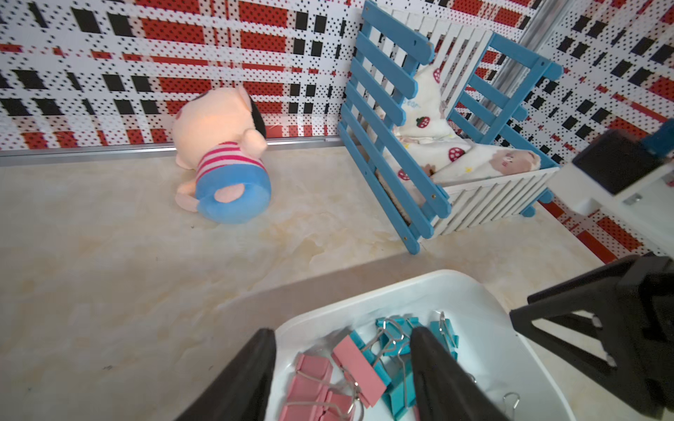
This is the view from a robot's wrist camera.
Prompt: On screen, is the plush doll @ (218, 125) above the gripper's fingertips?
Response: Yes.

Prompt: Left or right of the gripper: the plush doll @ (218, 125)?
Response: Confirmed: left.

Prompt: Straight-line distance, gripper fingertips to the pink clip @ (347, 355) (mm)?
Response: The pink clip @ (347, 355) is 137 mm away.

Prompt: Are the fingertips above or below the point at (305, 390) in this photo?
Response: In the photo, the fingertips are above the point at (305, 390).

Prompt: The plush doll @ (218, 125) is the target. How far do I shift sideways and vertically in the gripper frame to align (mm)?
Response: Shift 141 mm left and 45 mm up.

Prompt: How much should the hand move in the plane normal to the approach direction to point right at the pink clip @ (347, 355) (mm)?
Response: You'd move 6 mm right and 117 mm down.

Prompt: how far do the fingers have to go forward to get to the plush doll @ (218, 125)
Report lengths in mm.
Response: 223 mm.

